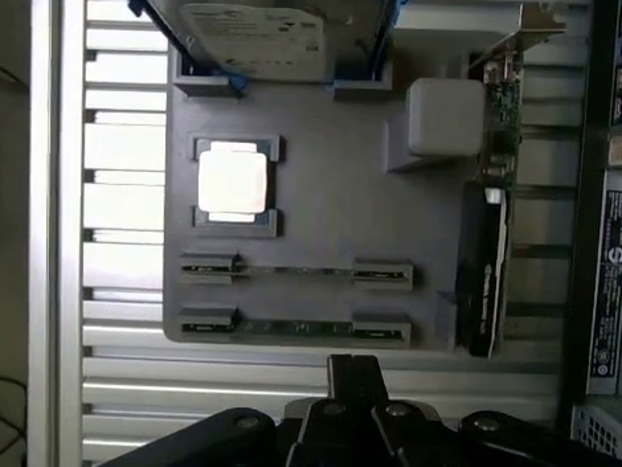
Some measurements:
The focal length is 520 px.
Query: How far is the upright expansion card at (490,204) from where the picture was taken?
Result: 26.2 centimeters, roughly.
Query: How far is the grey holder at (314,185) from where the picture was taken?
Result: 33.6 centimeters, roughly.
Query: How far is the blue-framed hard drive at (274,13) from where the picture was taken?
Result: 21.5 centimeters, roughly.
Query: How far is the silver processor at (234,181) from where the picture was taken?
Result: 32.3 centimeters, roughly.
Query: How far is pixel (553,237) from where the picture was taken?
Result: 34.3 centimeters, roughly.
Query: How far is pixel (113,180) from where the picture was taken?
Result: 35.0 centimeters, roughly.
